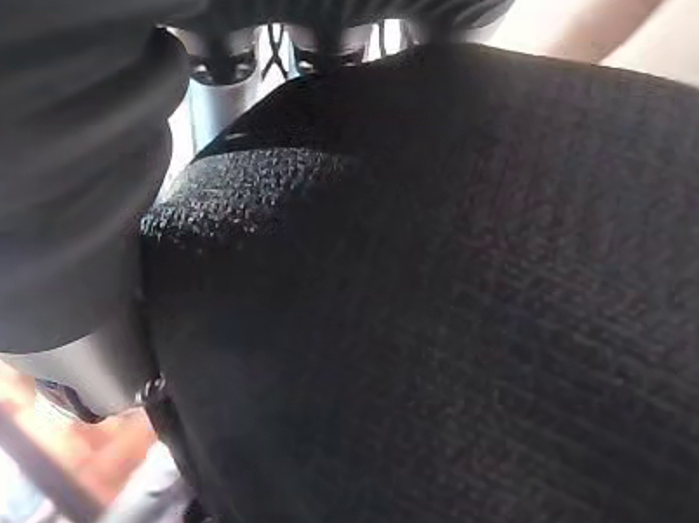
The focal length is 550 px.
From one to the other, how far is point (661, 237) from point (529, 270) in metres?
0.015

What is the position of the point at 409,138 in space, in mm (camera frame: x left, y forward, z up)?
(-8, 82, 18)

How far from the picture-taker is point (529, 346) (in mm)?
69

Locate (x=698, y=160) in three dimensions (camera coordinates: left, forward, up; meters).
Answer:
(-0.041, 0.075, 0.012)

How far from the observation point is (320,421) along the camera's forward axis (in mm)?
72

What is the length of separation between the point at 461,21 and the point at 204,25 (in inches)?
1.88

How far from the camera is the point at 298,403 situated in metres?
0.074

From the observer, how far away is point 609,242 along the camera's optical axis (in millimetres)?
72

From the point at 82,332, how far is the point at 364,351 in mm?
39

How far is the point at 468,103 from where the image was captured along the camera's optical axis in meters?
0.084

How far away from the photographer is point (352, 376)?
73 millimetres

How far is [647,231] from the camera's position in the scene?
7.1 centimetres

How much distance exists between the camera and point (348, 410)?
0.071 meters

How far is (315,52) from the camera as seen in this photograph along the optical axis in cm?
11.5

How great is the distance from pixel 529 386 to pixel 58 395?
0.067 meters

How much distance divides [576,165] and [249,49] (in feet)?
0.236

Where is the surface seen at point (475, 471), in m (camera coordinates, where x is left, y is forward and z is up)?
(-0.014, 0.066, -0.024)

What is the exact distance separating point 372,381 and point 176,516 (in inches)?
4.15
